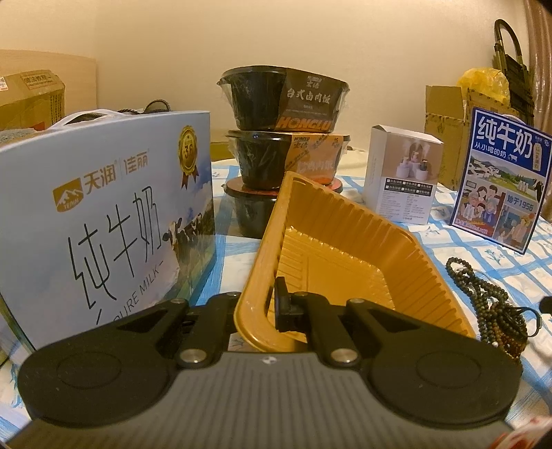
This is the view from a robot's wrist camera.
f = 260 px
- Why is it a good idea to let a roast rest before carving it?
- Resting helps the meat hold on to its juices when it is cut.
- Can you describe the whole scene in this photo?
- A black gripper reaches over a table covered with a patterned blue and white cloth, with a yellow-orange plastic container right in front of it. Around it are a large white box with Chinese writing, a stack of dark bowl-shaped tubs, a smaller white box and a blue printed sign. A string of dark beads lies on the right, and cardboard boxes and a plain pale wall are in the background.
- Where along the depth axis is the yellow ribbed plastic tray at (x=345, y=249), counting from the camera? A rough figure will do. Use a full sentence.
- The z-distance from the camera to the yellow ribbed plastic tray at (x=345, y=249) is 34 cm.
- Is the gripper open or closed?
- It looks nearly closed.
